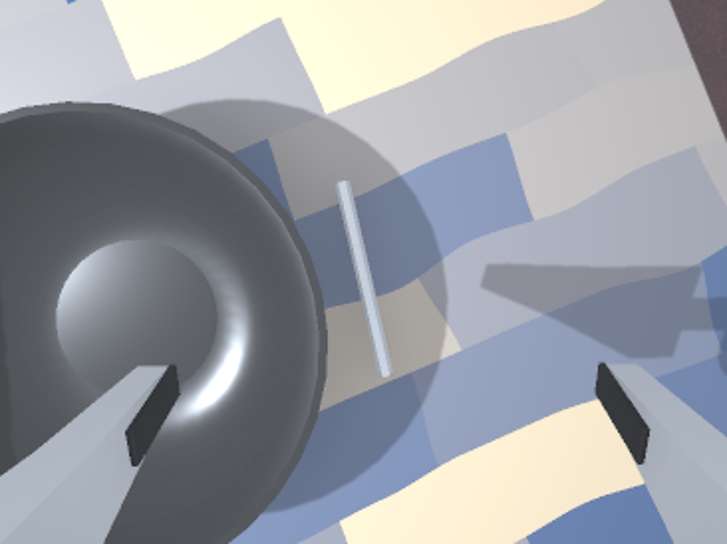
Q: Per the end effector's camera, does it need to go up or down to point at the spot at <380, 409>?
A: Down.
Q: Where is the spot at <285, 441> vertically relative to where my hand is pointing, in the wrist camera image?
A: 6.0 cm down.
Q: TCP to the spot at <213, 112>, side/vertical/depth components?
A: 7.3 cm left / 4.7 cm up / 11.4 cm forward.
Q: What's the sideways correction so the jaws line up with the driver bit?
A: 0.9 cm left.
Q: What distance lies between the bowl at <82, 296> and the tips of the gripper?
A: Approximately 15.3 cm.
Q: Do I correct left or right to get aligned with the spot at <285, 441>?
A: Left.
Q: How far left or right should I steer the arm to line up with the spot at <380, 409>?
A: 0.3 cm left.
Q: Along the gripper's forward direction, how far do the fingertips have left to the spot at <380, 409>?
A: Approximately 8.0 cm.
